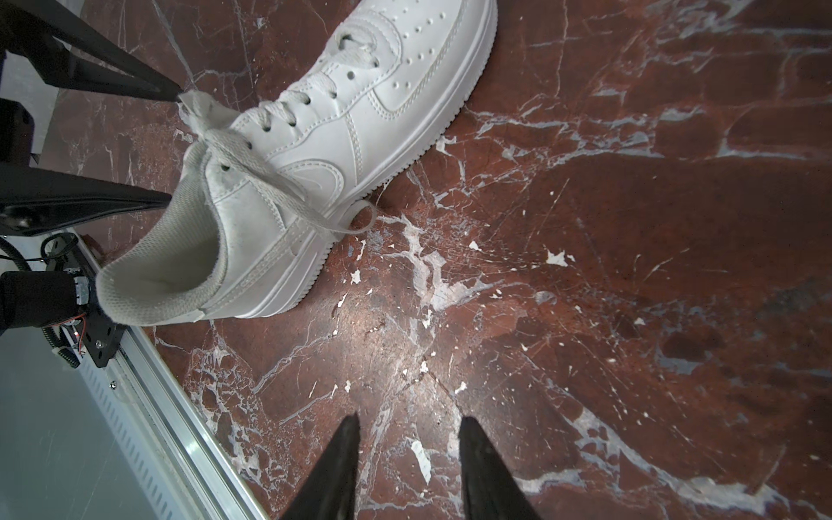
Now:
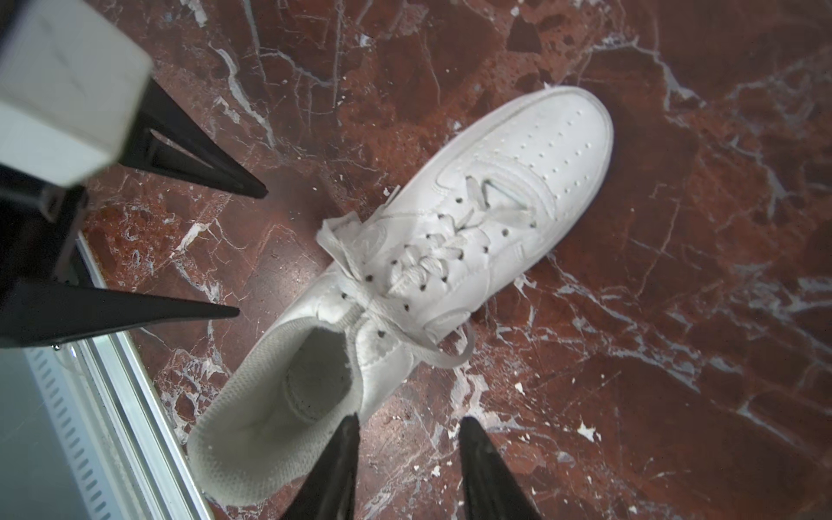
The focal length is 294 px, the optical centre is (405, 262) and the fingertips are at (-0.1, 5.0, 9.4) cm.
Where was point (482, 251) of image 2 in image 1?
[330, 96]
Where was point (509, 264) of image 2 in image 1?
[367, 111]
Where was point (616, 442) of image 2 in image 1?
[592, 255]
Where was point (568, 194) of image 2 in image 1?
[420, 33]
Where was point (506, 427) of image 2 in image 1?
[475, 292]
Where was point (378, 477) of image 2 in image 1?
[374, 396]
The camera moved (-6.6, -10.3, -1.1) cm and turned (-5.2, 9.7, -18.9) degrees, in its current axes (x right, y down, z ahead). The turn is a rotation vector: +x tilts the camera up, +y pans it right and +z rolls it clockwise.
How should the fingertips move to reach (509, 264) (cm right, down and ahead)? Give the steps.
Match in image 1: (367, 111)
Lens distortion: small
With the camera's turn undone = (367, 111) rotated by (5.2, -9.7, 18.9) degrees = (373, 59)
Disparity in y = 59 - 264 = -205 px
Pixels from centre = 59 - 262 = -203 px
Depth = (focal length × move down - pixels from centre × move ahead) / disparity = (294 × (-10.3) - (-203) × (-1.1)) / (-205) = (-3028.2 - 223.3) / (-205) = -3251.5 / (-205) = 15.9 cm
Right of the camera = (x - centre x) × depth / focal length = (509 - 405) × 15.9 / 294 = 5.6 cm
Down from the camera = (y - centre y) × depth / focal length = (264 - 262) × 15.9 / 294 = 0.1 cm
From the fingertips = (right, down, depth) - fingertips = (5.6, 0.1, 15.9) - (-0.1, 5.0, 9.4) = (5.7, -4.9, 6.5) cm
Between the fingers? no
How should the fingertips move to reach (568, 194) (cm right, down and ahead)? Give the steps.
Match in image 1: (420, 33)
Lens distortion: small
With the camera's turn undone = (420, 33) rotated by (5.2, -9.7, 18.9) degrees = (453, 2)
Disparity in y = 2 - 194 = -192 px
Pixels from centre = 2 - 262 = -260 px
Depth = (focal length × move down - pixels from centre × move ahead) / disparity = (294 × (-10.3) - (-260) × (-1.1)) / (-192) = (-3028.2 - 286) / (-192) = -3314.2 / (-192) = 17.3 cm
Right of the camera ≈ 9.6 cm
Down from the camera ≈ -3.7 cm
From the fingertips = (right, down, depth) - fingertips = (9.6, -3.7, 17.3) - (-0.1, 5.0, 9.4) = (9.7, -8.7, 7.9) cm
Between the fingers? no
